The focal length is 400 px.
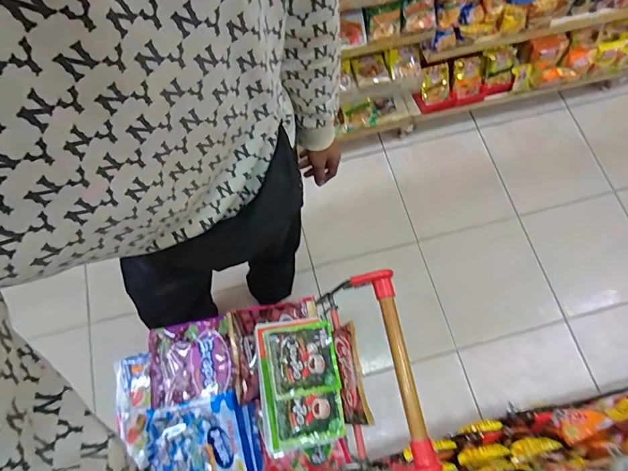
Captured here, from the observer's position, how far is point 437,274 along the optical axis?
4.688 feet

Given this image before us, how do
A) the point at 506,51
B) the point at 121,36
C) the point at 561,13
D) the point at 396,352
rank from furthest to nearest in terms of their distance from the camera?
the point at 506,51
the point at 561,13
the point at 396,352
the point at 121,36

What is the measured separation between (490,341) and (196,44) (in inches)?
55.77

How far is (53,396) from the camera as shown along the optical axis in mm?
295

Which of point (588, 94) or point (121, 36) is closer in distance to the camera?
point (121, 36)

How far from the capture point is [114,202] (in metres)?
0.294

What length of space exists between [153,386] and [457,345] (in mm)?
980

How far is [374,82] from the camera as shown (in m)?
1.251

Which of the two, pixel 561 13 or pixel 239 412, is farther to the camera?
pixel 561 13

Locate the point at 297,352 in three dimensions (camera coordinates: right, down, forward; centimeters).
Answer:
(-2.9, 20.9, 70.8)

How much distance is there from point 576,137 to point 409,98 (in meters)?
0.736

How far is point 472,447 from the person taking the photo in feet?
3.323

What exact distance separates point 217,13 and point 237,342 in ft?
1.915

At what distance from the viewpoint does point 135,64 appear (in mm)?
251

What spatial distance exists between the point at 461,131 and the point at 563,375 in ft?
3.164

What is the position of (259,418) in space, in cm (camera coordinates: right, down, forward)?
(-9.8, 33.2, 72.0)

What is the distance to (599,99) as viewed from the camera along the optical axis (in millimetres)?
1635

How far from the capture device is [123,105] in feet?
0.858

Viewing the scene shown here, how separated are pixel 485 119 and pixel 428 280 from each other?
0.738 meters

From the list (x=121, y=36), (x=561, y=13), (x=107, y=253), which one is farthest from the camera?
(x=561, y=13)

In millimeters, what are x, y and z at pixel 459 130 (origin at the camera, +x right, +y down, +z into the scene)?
(595, -428, 1618)

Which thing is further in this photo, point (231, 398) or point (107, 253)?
point (231, 398)

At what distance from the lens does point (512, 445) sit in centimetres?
101.7
